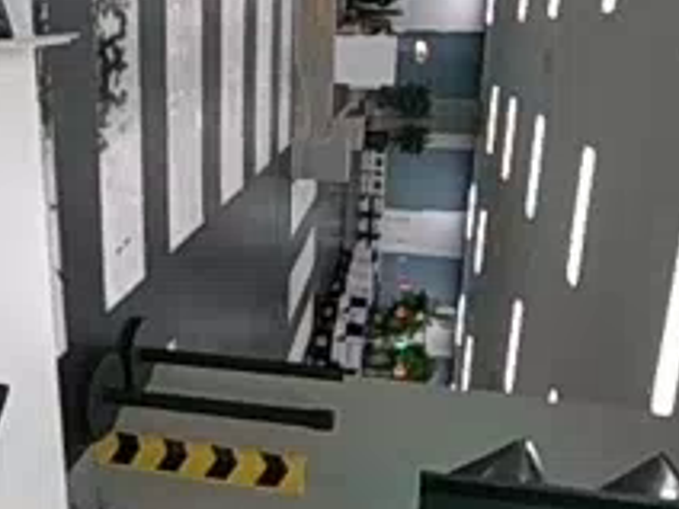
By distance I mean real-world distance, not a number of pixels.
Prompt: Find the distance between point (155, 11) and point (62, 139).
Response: About 95 centimetres.

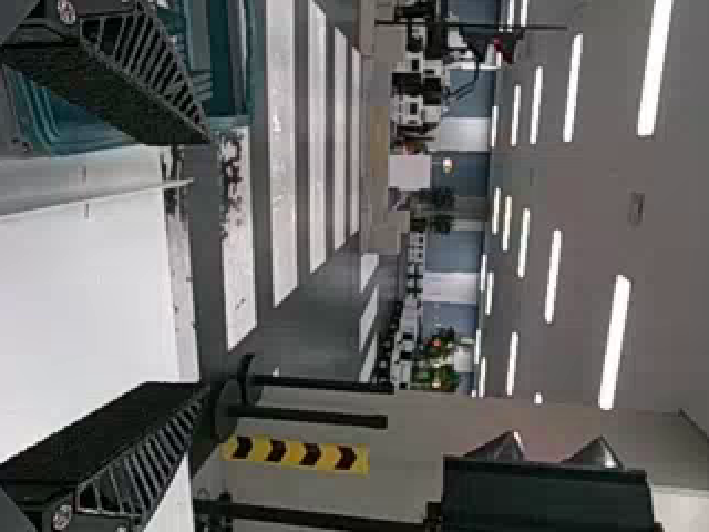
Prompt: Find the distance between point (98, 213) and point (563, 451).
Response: About 271 centimetres.

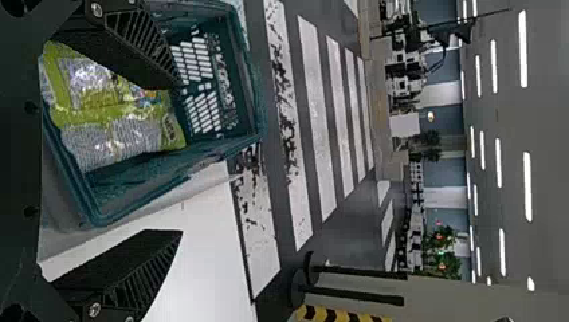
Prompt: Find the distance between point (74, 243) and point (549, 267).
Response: About 609 centimetres.

